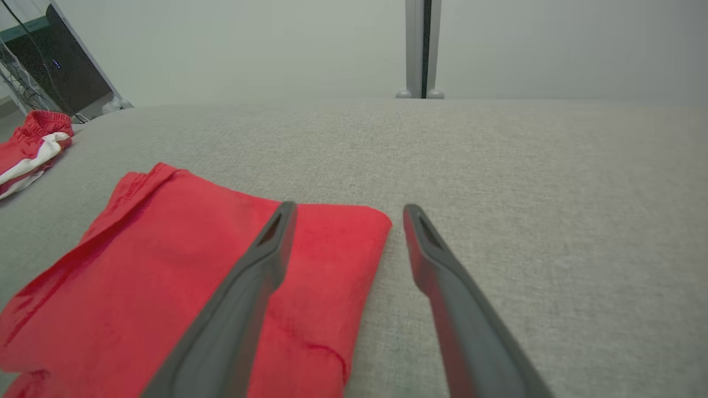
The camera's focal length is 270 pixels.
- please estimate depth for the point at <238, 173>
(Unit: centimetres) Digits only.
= 26.7
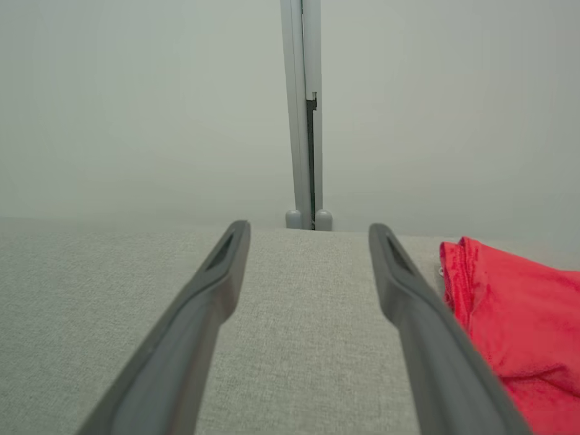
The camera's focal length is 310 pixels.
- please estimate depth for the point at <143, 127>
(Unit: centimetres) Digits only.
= 69.1
